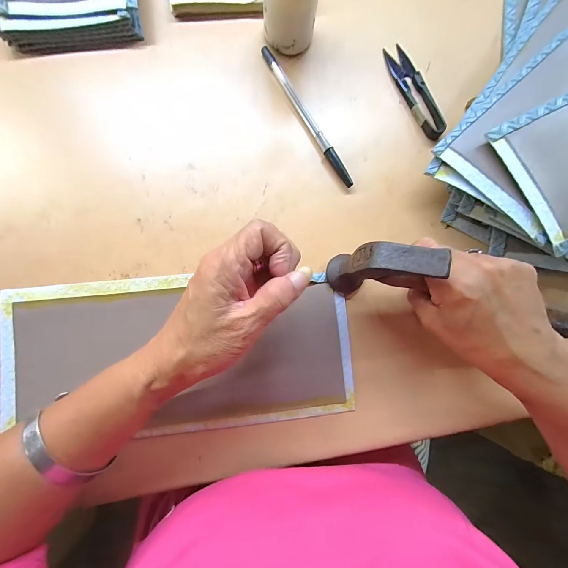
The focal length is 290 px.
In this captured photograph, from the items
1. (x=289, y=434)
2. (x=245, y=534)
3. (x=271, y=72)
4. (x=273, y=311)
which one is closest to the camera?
(x=273, y=311)

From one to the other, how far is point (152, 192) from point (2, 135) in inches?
5.31

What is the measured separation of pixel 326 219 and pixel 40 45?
0.972ft

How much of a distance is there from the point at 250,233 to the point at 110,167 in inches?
6.86

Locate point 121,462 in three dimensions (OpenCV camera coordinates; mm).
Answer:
(-114, 126, 202)

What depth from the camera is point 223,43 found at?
0.892 feet

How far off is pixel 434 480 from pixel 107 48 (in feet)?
4.44

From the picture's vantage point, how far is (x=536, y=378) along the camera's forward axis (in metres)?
0.18

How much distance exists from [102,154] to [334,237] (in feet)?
0.70

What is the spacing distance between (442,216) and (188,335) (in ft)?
0.79

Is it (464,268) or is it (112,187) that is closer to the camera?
(464,268)

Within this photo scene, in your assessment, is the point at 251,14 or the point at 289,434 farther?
the point at 251,14

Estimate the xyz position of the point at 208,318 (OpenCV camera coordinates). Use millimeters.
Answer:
(-40, 18, 154)

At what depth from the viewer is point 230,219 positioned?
255 mm

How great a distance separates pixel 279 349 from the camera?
24.5 centimetres

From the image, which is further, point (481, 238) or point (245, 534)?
point (481, 238)

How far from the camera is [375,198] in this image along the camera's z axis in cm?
26.4

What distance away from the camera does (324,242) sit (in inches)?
10.21

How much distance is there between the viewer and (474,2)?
30.3 centimetres

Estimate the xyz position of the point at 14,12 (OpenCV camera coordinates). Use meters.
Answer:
(-0.223, -0.224, 0.241)

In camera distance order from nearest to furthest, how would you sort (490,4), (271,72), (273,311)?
(273,311) → (271,72) → (490,4)

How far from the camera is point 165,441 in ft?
0.73

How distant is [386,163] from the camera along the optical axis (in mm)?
267
